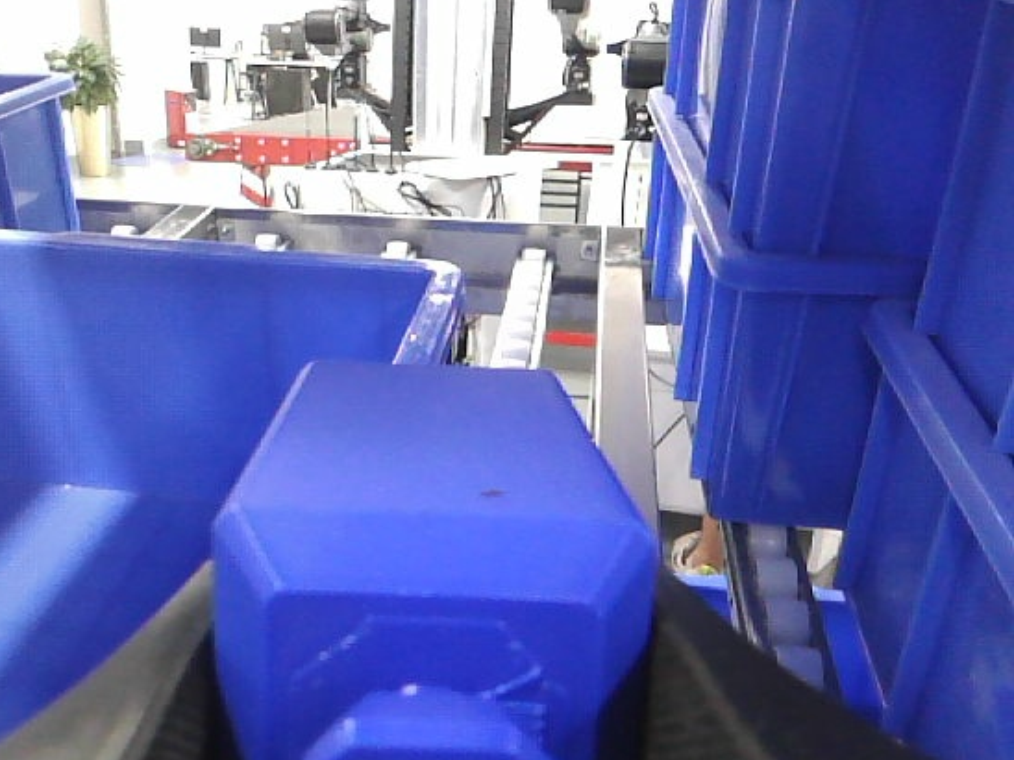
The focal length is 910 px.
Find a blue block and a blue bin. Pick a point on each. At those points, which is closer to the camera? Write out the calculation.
Blue block: at (428, 529), depth: about 9.0 cm
Blue bin: at (54, 404), depth: about 56.7 cm
Depths: 9.0 < 56.7
Answer: blue block
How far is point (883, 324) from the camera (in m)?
0.44
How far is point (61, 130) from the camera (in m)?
0.96
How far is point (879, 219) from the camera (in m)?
0.46
